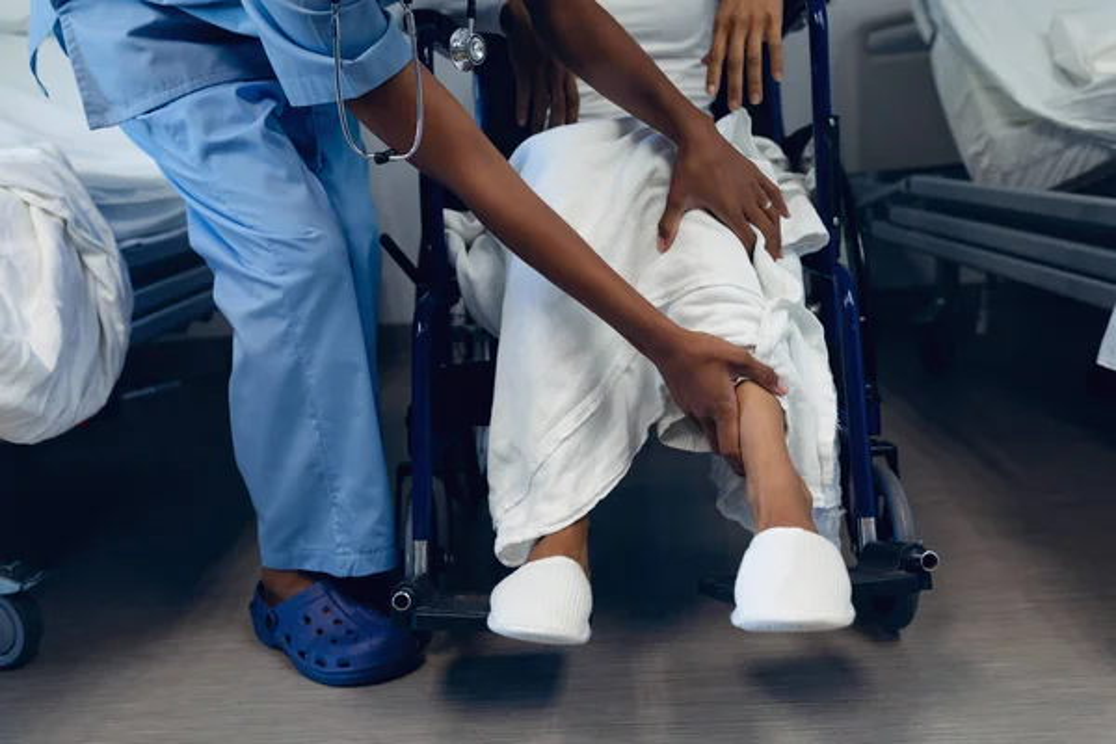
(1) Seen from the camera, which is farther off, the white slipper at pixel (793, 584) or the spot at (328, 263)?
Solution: The spot at (328, 263).
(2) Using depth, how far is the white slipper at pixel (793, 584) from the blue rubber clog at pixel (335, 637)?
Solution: ~0.68 m.
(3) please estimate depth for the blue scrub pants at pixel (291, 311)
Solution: ~2.10 m.
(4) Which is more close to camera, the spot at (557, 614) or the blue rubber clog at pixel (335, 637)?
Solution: The spot at (557, 614).
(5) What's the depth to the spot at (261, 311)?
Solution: ~2.10 m.
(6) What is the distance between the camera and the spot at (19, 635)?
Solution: ~2.20 m.
